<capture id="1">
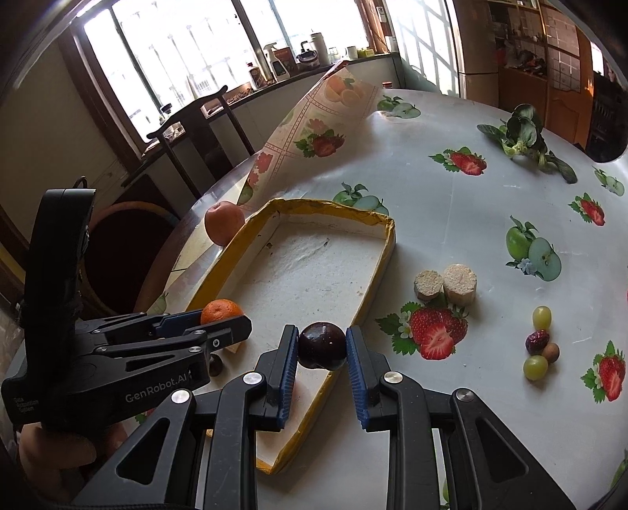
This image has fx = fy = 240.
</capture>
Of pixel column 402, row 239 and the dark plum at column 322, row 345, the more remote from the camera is pixel column 402, row 239.
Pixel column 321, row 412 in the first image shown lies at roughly 19.9 centimeters from the camera.
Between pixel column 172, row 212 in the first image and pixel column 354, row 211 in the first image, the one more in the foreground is pixel column 354, row 211 in the first image.
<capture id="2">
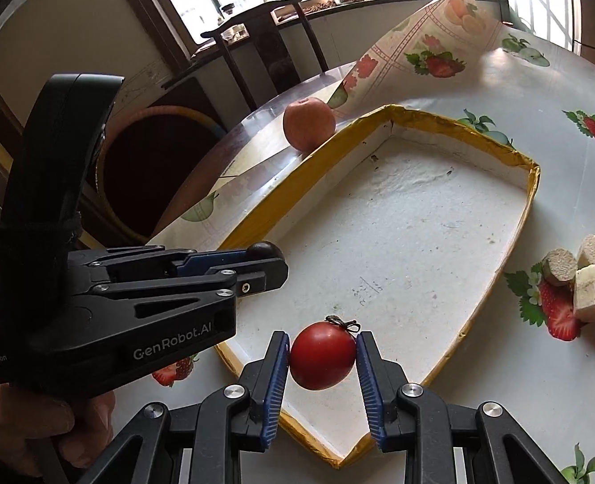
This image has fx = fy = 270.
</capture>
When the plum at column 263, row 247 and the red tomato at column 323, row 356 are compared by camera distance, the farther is the plum.
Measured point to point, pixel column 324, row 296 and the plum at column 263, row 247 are 7.0 centimeters apart.
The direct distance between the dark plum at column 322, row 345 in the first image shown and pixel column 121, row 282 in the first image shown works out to 155.6 centimeters.
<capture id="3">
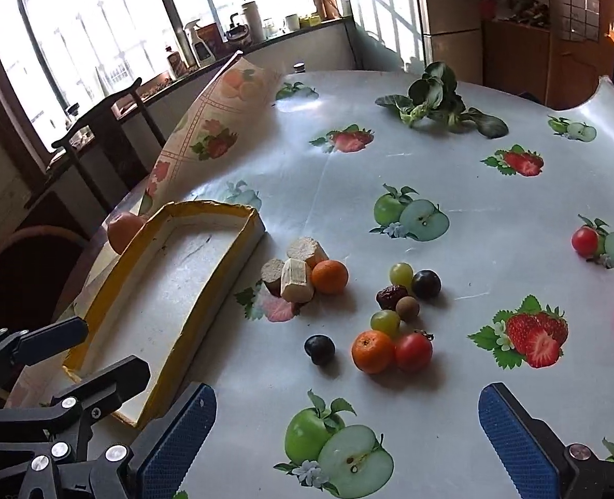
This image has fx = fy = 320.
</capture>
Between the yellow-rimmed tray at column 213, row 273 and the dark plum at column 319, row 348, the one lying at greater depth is the yellow-rimmed tray.
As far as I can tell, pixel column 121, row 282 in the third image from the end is 109.9 centimeters from the camera.
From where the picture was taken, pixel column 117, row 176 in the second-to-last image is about 117.5 centimeters away.
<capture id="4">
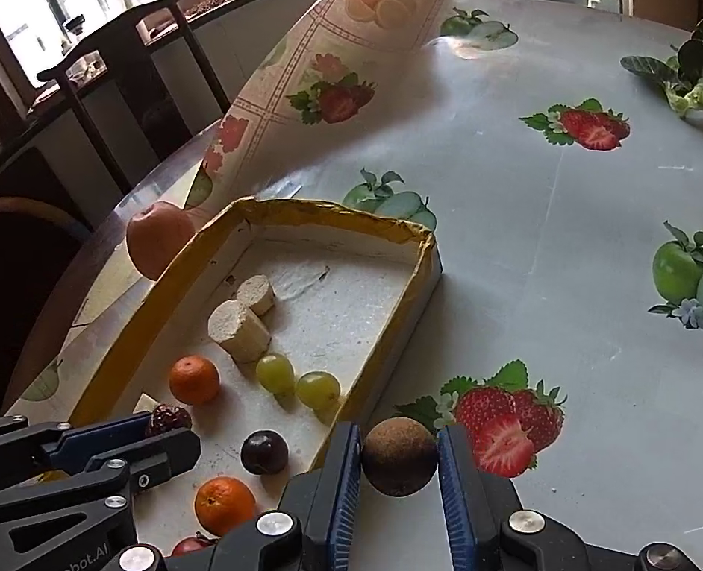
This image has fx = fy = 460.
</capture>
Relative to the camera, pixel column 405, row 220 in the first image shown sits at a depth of 29.7 centimeters.
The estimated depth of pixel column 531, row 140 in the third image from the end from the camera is 21.1 centimeters.
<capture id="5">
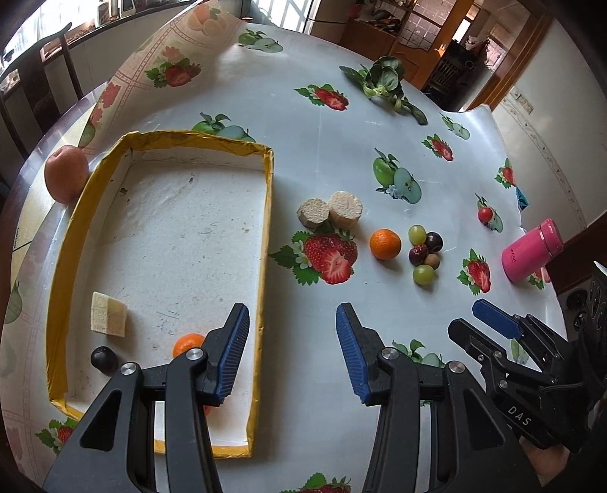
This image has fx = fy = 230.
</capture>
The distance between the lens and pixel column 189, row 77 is 27.3 centimeters.
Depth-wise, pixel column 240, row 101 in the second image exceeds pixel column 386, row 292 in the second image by 91.6 centimeters.
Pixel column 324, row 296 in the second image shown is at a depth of 21.6 centimeters.
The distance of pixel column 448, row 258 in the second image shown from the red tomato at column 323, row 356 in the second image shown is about 14.6 centimeters.
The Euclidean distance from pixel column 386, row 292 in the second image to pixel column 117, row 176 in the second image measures 145.5 centimeters.
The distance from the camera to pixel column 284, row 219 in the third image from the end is 42.1 centimeters.
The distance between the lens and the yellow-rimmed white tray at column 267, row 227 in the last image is 19.2 centimeters.
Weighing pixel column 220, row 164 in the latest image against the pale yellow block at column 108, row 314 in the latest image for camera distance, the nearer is the pale yellow block at column 108, row 314 in the latest image.
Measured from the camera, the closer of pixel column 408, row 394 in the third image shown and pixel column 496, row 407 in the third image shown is pixel column 496, row 407 in the third image shown.
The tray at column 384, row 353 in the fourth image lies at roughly 25.3 centimeters from the camera.
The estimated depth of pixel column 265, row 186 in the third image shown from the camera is 46.8 centimeters.
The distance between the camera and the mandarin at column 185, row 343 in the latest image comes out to 15.1 centimeters.
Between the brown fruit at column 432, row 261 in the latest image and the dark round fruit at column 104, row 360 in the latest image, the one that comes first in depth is the dark round fruit.
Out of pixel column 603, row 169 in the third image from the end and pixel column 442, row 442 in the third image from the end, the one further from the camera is pixel column 603, row 169 in the third image from the end.
